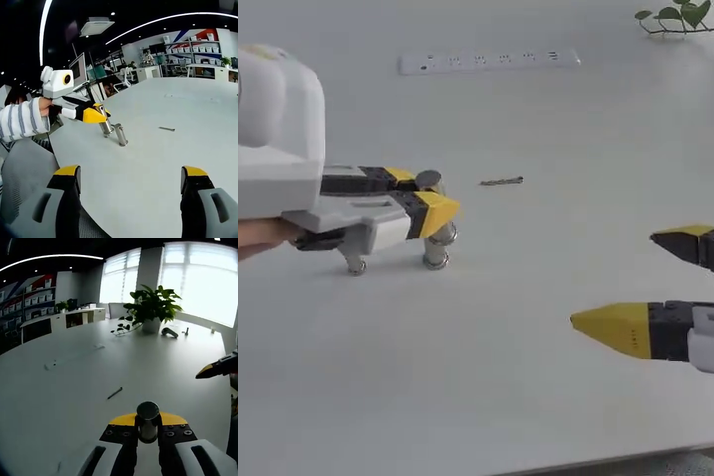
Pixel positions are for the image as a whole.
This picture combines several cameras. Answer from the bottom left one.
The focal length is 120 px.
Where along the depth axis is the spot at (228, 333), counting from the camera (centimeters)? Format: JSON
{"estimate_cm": 136.9}
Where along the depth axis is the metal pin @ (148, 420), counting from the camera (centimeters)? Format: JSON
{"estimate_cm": 8.6}
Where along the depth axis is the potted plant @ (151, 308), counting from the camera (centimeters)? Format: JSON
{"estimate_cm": 70.9}
